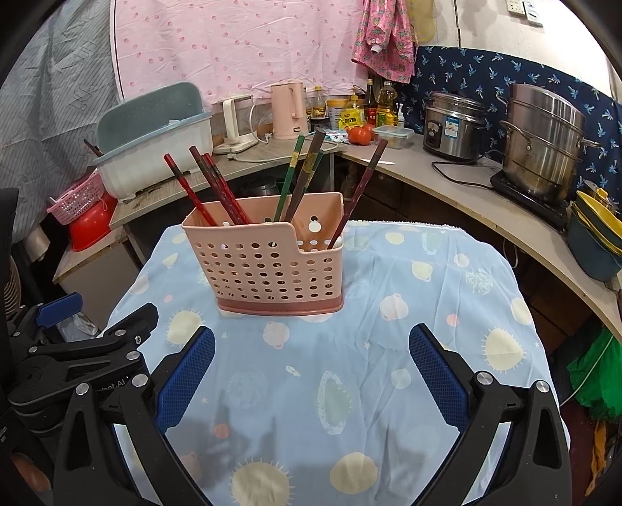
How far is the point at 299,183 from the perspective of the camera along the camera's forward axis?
20.6cm

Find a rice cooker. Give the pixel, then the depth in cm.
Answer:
(452,124), 64.7 cm

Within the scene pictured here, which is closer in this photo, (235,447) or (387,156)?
(235,447)

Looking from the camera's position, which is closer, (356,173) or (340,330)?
(340,330)

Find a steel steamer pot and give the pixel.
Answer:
(540,148)

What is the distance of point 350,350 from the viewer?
0.275 m

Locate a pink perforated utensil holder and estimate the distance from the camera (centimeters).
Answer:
(272, 264), 26.8 centimeters

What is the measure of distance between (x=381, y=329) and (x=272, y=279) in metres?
0.151

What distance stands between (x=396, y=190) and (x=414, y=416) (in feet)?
2.472

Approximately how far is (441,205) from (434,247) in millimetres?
308

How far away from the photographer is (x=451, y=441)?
169 mm

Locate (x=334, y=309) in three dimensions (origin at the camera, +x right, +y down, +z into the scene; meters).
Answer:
(0.029, 0.064, 0.322)

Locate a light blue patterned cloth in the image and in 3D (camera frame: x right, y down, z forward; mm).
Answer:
(350, 369), at (43, 124, 257)

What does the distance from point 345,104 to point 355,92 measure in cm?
19.2

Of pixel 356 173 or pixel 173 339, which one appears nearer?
pixel 173 339

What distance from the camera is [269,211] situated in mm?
294

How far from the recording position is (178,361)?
0.236ft

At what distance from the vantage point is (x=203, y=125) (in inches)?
23.03

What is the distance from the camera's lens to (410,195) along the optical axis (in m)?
0.745

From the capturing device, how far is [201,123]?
1.887 ft

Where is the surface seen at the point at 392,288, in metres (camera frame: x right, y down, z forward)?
(0.117, 0.039, 0.339)
